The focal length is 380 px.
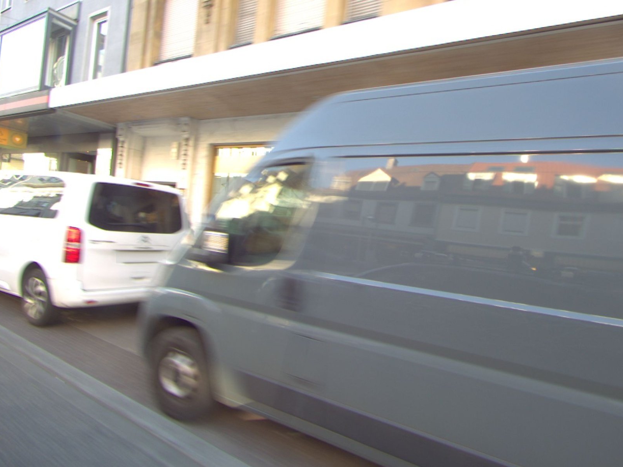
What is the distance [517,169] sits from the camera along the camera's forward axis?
1739 mm

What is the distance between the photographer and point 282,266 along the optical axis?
240 cm

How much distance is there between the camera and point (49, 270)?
4704mm

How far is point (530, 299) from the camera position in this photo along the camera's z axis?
164 centimetres

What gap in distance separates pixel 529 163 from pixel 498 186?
16 centimetres

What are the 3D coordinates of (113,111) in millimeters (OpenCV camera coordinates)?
(-4520, -2670, 9159)

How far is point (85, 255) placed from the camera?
4.77 meters

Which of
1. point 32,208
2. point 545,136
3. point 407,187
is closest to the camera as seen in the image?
point 545,136

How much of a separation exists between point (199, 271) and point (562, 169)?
233 centimetres

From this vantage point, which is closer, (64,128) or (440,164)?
(440,164)

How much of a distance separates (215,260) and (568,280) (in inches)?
79.4

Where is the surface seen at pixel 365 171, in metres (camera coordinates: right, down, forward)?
(0.31, -0.34, 2.17)

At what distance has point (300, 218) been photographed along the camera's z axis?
2.34 m

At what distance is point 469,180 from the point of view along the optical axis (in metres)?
1.85

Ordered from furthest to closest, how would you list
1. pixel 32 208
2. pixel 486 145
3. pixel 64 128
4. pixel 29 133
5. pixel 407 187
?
pixel 29 133, pixel 64 128, pixel 32 208, pixel 407 187, pixel 486 145

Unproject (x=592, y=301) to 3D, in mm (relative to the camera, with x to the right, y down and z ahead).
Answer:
(1164, 270, 1515)

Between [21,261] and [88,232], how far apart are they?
105 cm

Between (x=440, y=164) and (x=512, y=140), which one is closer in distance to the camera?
(x=512, y=140)

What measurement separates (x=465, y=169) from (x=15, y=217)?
5657 millimetres

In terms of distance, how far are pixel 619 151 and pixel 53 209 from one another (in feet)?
17.6

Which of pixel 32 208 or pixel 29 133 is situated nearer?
pixel 32 208

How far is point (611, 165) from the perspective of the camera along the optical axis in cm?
155

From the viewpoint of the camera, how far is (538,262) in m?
1.65
